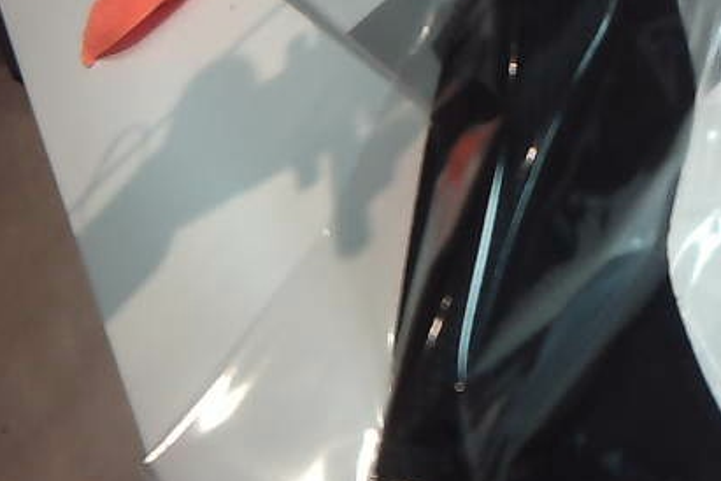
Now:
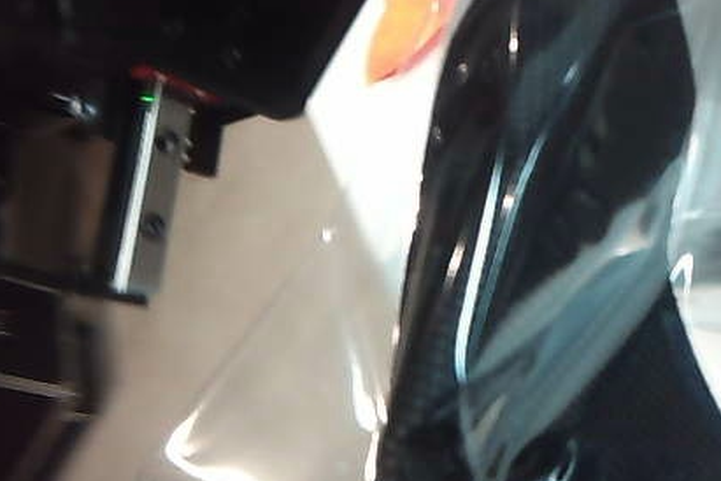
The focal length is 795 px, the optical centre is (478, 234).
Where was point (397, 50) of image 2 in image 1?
[115, 26]
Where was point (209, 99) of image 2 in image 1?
moved
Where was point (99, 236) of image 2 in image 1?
moved
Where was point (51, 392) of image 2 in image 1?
out of view
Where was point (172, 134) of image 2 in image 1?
out of view
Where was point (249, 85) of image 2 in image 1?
moved
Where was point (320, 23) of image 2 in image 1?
moved
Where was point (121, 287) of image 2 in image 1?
out of view
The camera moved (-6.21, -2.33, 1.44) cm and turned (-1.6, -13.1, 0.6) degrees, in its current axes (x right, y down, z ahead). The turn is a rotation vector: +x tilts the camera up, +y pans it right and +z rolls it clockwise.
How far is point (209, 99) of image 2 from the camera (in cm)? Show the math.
Match in image 1: it moved, so can't triangulate
Depth ≈ 19.2 cm
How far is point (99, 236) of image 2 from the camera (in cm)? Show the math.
Match in image 1: it moved, so can't triangulate
Depth ≈ 18.2 cm
